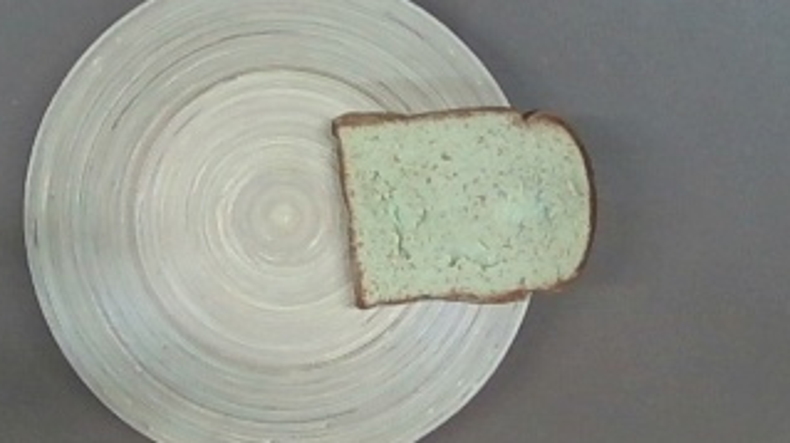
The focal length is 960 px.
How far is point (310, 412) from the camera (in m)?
0.584
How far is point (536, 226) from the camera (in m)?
0.531
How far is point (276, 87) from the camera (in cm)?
57.3
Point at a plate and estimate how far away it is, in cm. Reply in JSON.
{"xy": [184, 219], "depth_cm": 58.9}
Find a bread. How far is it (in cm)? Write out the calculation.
Position in the image: (471, 204)
Edges: (346, 211), (594, 200)
Size in pixels = sqrt((594 - 346)^2 + (211 - 200)^2) = 248 px
Actual size ≈ 14.0 cm
Depth = focal length * actual size / size in pixels = 960 * 14.0 / 248 = 54.2 cm
